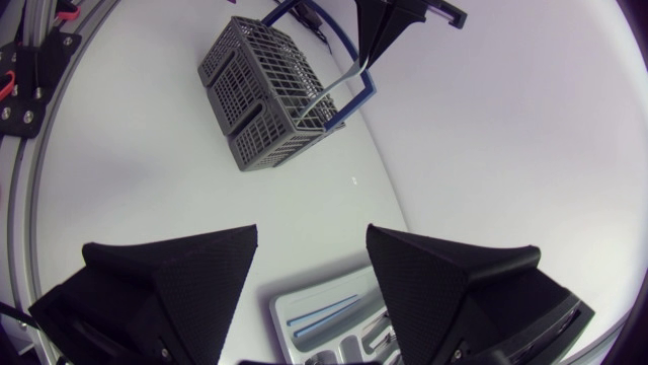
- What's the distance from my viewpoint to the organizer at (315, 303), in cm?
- Approximately 30.8 cm.
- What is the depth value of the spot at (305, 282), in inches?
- That's 12.5 in.
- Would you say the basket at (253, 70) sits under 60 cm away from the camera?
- yep
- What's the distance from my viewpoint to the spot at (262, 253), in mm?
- 289 mm.
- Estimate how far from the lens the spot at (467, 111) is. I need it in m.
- It's roughly 0.635 m from the lens.
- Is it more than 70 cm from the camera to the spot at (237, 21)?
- nope
